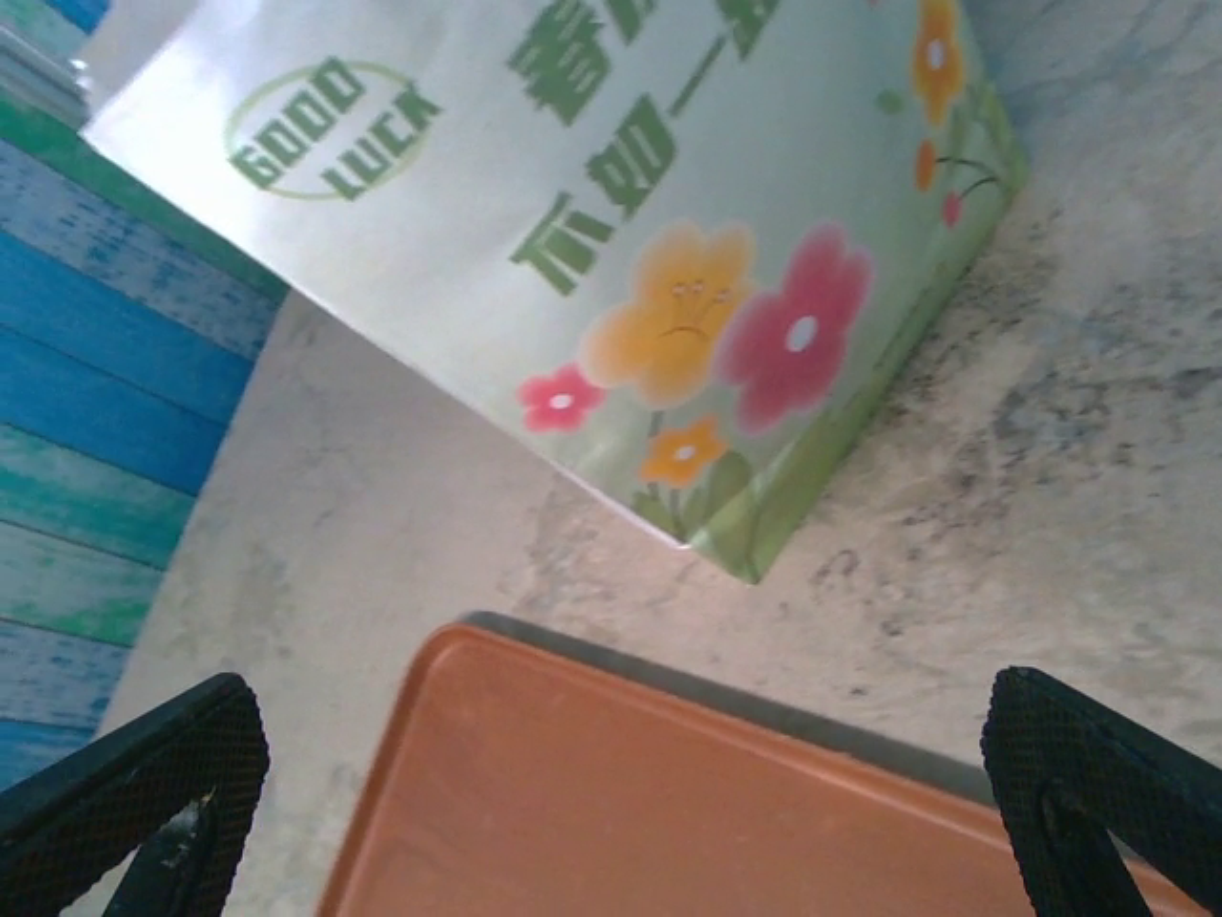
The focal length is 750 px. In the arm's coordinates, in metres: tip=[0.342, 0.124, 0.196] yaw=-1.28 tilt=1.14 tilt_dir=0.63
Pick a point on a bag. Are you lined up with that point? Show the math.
Bag: at (663, 234)
Spot straight below the gripper: (990, 823)
Offset right in the picture ~ -0.008 m
Offset up in the picture ~ 0.116 m
Picture right, in the arm's axes = (cos(yaw), sin(yaw)) = (cos(-1.28), sin(-1.28)) = (0.287, -0.958)
Picture up, in the arm's axes = (-sin(yaw), cos(yaw)) = (0.958, 0.287)
Move = offset right * picture right + offset up * picture up = -0.008 * (0.287, -0.958) + 0.116 * (0.958, 0.287) = (0.109, 0.041) m
Target = tip + move = (0.342, 0.124) + (0.109, 0.041) = (0.451, 0.165) m
Length of the move = sqrt(0.109**2 + 0.041**2) = 0.116 m
Lined up (within 0.02 m)? 0.116 >= 0.02, so no
